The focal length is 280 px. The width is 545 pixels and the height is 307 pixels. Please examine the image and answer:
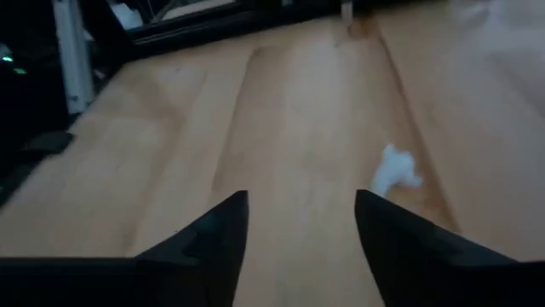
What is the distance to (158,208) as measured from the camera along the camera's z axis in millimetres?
188

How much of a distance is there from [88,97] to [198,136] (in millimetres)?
195

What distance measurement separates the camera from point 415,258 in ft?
0.216

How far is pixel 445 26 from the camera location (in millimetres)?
254

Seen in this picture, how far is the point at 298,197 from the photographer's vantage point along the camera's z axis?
166 millimetres

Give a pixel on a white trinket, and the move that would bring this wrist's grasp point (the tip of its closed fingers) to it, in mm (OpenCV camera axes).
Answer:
(395, 169), offset (61, -10, 53)

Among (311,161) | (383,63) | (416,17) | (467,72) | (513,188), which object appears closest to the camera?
(513,188)

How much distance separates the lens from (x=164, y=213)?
0.602 feet

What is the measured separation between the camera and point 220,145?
8.56 inches

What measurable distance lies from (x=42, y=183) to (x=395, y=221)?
0.961ft

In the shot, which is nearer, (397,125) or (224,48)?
(397,125)

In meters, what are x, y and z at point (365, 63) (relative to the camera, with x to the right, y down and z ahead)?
(0.081, -0.081, 0.244)

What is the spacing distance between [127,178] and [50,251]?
0.067m

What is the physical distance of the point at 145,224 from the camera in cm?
18.1

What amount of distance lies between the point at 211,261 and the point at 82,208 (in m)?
0.196

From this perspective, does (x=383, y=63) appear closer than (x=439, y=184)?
No

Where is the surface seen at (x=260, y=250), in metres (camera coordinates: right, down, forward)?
(-0.008, 0.052, 0.149)

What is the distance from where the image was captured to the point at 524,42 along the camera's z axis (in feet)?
0.695
